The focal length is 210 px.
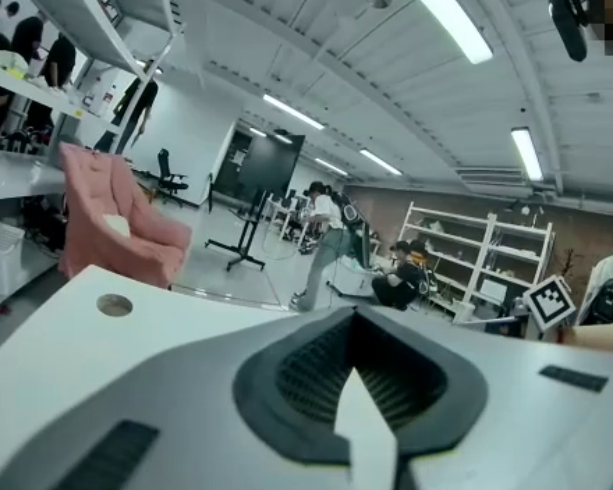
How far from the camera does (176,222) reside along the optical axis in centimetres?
132.0

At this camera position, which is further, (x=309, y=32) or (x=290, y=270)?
(x=290, y=270)

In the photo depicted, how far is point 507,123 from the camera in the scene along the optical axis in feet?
4.897

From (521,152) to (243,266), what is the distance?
3676 mm

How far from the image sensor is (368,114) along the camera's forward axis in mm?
2923

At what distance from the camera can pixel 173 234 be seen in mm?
1257

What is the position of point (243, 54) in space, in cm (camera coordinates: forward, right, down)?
(246.1, -117.1, -288.9)

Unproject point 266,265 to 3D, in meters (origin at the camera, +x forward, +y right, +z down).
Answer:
(3.002, -0.556, 0.287)

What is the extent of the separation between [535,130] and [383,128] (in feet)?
8.045

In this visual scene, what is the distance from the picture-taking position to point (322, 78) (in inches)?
95.72

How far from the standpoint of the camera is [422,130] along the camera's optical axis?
2.639 metres

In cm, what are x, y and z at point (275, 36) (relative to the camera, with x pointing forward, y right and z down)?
(166.8, -49.1, -229.4)

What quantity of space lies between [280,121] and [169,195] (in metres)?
2.864

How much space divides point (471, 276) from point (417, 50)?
3582mm

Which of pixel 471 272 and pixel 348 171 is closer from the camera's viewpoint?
pixel 471 272

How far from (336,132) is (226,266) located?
347.1 cm

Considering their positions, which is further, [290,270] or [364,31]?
[290,270]

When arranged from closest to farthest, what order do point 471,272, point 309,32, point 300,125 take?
point 309,32, point 471,272, point 300,125

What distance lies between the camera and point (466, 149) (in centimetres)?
255.8

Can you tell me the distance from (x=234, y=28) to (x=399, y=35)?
221.5cm

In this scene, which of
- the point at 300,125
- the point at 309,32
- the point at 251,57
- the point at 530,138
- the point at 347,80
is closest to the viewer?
the point at 530,138

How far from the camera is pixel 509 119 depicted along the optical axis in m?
1.425

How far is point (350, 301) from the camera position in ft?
9.304
